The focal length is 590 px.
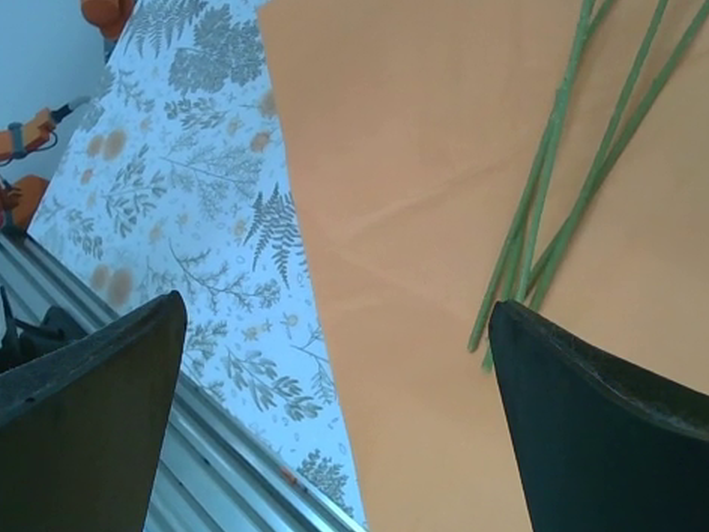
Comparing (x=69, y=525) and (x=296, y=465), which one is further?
(x=296, y=465)

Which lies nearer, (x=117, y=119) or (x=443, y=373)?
(x=443, y=373)

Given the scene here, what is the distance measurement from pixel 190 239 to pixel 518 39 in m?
0.332

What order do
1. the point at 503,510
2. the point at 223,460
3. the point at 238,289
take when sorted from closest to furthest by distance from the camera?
the point at 503,510 < the point at 223,460 < the point at 238,289

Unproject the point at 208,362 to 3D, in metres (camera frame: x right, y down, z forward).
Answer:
(-0.123, 0.081, 0.496)

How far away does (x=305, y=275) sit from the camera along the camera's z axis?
460 millimetres

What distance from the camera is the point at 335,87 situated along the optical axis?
0.489 metres

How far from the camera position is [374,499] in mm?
383

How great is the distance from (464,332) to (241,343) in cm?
19.3

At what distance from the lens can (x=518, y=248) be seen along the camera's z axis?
368 mm

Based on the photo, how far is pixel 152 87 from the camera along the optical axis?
0.650 metres

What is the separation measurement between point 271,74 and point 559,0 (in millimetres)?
262

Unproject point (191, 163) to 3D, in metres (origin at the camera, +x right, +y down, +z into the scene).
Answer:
(-0.161, -0.102, 0.575)

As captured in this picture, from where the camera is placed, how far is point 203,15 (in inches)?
24.82

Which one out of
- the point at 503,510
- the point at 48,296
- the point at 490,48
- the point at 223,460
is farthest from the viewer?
the point at 48,296

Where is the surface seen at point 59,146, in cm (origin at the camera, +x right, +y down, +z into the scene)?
(-40.4, -16.3, 78.8)

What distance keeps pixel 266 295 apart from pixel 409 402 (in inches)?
6.06

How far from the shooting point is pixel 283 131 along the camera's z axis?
513 mm

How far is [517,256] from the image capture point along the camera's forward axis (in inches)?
14.44

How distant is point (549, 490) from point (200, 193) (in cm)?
49.4

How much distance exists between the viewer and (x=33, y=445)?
7.8 centimetres

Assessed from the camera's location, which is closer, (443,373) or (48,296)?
(443,373)

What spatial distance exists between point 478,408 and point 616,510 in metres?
0.283
